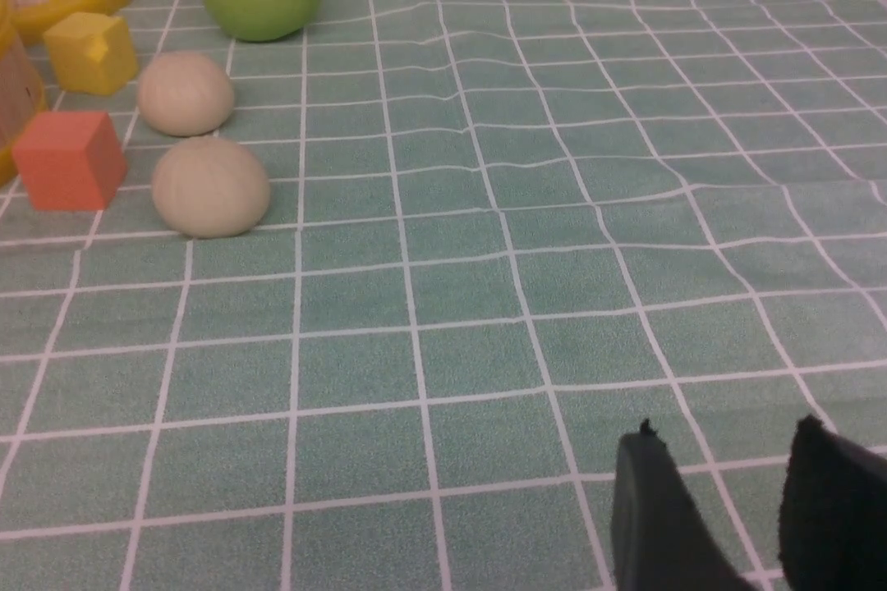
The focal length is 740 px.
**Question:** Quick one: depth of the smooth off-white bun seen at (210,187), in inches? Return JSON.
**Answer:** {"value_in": 13.1}

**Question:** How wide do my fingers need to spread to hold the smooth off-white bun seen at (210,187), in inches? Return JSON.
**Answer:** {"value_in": 2.1}

